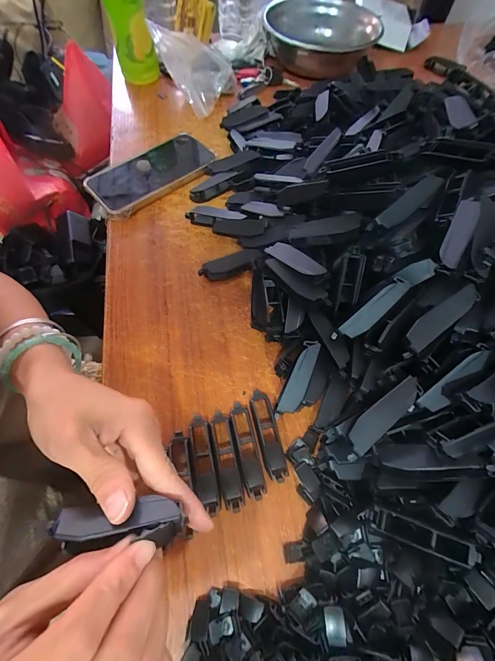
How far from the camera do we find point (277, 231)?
32.2 cm

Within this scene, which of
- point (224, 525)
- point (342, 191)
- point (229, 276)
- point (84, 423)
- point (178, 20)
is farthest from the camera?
point (178, 20)

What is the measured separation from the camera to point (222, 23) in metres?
0.539

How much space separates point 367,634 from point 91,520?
0.613 ft

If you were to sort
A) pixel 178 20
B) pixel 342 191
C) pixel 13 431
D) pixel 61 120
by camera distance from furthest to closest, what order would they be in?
pixel 61 120
pixel 178 20
pixel 13 431
pixel 342 191

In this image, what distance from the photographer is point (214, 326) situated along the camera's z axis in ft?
1.019

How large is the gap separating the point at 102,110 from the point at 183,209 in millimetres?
563

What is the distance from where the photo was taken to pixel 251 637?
0.647 feet

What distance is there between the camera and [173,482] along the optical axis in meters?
0.172

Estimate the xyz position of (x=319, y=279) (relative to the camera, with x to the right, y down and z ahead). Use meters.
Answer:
(0.064, -0.045, 0.267)

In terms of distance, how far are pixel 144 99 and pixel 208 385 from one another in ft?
1.623

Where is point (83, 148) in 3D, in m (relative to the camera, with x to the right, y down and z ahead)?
(-0.412, -0.458, 0.754)

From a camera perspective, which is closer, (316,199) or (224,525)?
(224,525)

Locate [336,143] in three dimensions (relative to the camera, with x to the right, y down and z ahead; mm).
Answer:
(103, -217, 349)

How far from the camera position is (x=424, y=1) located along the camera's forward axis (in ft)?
2.319

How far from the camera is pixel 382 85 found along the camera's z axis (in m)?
0.393

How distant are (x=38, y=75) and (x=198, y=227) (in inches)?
31.13

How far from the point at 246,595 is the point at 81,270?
2.252 ft

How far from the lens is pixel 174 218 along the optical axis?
37.6 centimetres

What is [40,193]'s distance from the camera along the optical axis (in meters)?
0.623

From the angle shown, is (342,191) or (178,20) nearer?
(342,191)

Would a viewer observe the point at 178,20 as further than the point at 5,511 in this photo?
Yes

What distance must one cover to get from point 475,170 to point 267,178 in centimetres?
21.1
